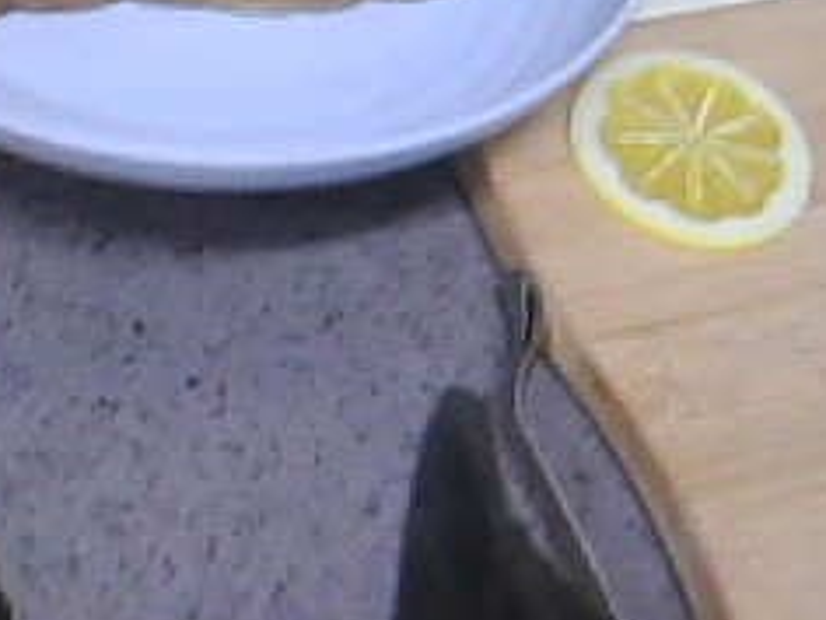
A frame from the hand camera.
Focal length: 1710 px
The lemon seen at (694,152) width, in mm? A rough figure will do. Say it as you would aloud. fifty-seven millimetres
